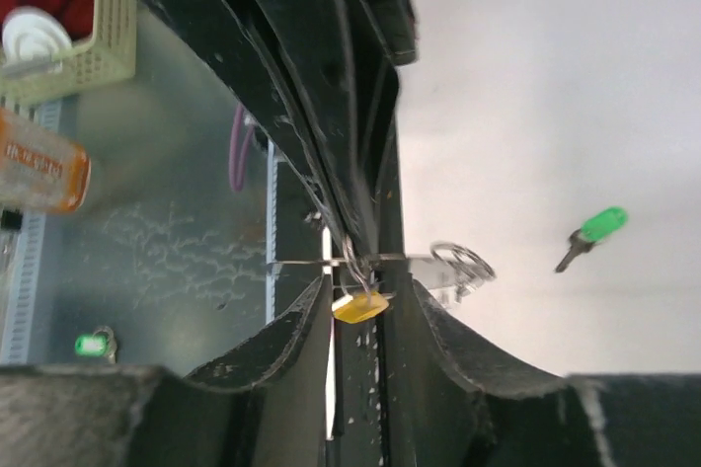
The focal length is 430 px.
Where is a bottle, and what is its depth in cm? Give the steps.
Pixel: (17, 165)
Edge pixels: (5, 203), (25, 118)
Span in pixels = √((25 - 5)² + (203 - 118)²) = 87 px
Real span ≈ 10.3 cm
Depth = focal length × real span / span in pixels = 430 × 10.3 / 87 = 50.9 cm
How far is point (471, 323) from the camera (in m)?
0.45
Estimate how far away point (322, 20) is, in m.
0.11
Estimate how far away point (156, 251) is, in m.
0.54
